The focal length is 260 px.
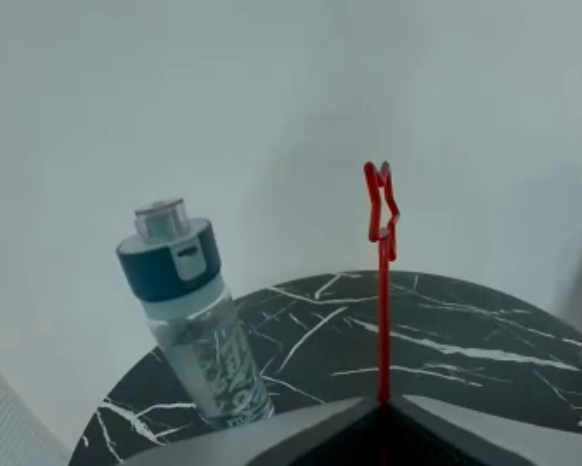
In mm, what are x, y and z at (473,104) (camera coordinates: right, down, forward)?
(426, -343, 517)

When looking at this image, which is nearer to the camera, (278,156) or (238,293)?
(278,156)

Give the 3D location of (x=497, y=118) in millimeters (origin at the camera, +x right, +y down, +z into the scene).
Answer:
(508, -324, 515)

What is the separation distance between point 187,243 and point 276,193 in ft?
1.530

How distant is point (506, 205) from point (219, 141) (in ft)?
2.536

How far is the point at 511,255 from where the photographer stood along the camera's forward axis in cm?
61.5

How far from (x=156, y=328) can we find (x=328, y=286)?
1.324 ft

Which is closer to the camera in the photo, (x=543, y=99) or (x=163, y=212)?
(x=163, y=212)

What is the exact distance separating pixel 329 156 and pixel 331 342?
0.407 m

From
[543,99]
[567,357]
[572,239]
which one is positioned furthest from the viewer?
[572,239]

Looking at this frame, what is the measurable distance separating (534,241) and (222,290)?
899mm

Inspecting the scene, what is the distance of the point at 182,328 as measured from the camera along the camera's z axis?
187mm

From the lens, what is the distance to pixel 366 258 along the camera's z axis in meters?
0.656

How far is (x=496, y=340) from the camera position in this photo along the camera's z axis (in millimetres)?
296

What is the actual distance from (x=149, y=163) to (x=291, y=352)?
530mm

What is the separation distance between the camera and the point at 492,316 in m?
0.346

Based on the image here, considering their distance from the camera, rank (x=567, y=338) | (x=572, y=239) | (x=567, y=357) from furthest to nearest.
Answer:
(x=572, y=239) → (x=567, y=338) → (x=567, y=357)

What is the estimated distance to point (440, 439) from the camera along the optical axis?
54mm

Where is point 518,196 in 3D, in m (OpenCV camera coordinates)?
(0.638, -0.128, 0.562)

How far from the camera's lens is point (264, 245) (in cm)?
66.6

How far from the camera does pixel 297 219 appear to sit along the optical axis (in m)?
0.643

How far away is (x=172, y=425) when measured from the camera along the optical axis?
29.6cm

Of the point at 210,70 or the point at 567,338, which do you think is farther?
the point at 210,70
